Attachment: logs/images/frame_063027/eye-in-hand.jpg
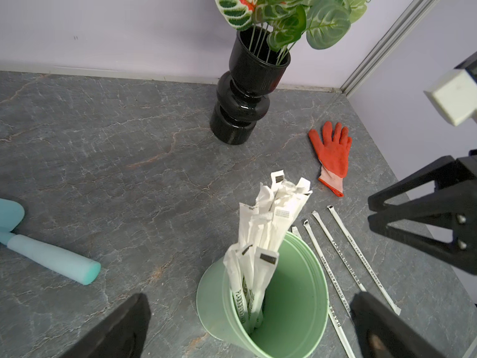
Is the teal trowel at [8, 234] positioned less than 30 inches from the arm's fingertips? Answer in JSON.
{"estimate": true}

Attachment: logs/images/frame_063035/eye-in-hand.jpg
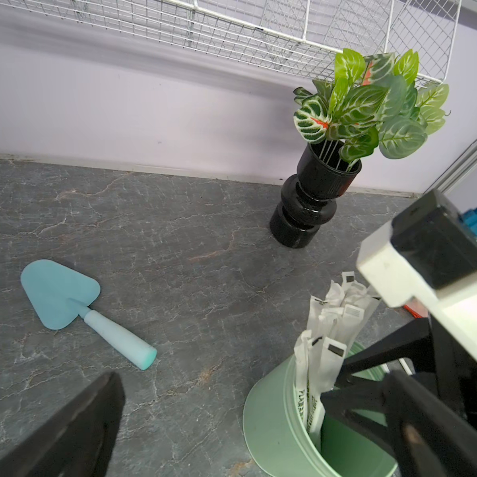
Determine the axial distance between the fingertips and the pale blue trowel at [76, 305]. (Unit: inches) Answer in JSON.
{"estimate_in": 8}

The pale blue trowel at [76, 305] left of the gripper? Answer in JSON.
{"estimate": true}

